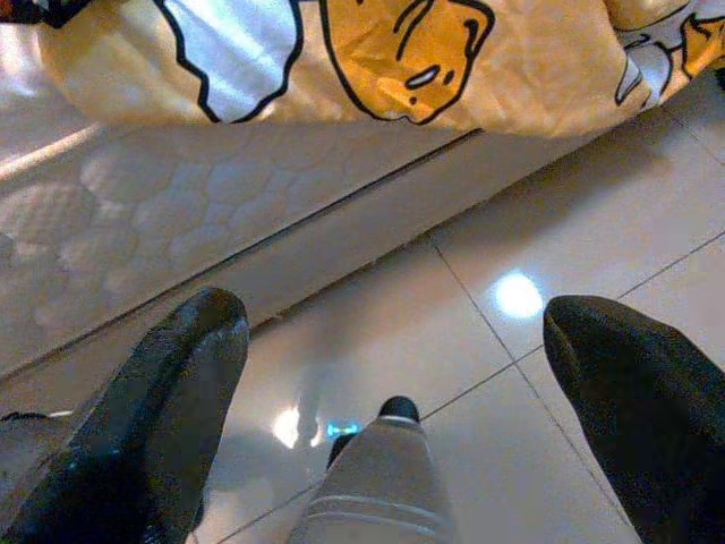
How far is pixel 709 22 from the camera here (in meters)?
0.52

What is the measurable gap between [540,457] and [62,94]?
0.69 metres

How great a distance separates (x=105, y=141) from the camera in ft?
0.98

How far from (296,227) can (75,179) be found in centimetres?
23.0

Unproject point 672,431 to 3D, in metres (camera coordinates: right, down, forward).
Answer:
(0.044, 0.023, 0.065)

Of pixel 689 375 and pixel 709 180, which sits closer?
pixel 689 375

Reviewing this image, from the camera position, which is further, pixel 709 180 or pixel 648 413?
pixel 709 180

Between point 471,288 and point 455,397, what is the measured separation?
0.17 m

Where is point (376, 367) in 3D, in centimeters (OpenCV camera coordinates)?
(2.1, 14.9, 69.9)

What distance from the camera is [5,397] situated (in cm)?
49.1

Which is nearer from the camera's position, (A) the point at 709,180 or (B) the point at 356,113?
(B) the point at 356,113

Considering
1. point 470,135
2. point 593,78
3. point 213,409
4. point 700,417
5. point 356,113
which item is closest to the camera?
point 700,417

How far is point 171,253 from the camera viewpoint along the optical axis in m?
0.42

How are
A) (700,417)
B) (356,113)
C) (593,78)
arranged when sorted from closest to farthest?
1. (700,417)
2. (356,113)
3. (593,78)

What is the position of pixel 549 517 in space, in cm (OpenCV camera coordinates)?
(25.7, 33.9, 62.6)

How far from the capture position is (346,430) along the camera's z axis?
0.67 m

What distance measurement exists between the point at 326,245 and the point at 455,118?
24.9 centimetres

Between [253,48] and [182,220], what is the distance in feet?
0.56

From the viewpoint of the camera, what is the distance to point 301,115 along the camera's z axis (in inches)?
12.95

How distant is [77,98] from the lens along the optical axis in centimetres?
25.3

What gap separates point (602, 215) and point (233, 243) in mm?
611

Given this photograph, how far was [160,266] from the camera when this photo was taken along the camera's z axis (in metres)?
0.43

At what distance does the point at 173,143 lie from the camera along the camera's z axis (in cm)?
32.3
